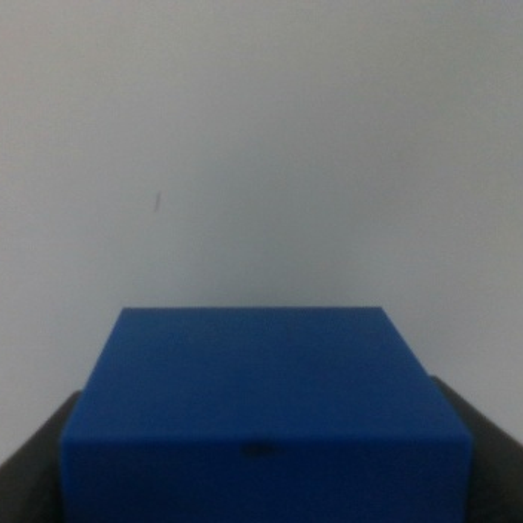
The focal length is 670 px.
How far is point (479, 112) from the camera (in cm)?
14.6
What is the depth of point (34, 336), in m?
0.155
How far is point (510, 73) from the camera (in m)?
0.144
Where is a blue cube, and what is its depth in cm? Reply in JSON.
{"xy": [263, 422], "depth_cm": 9.8}
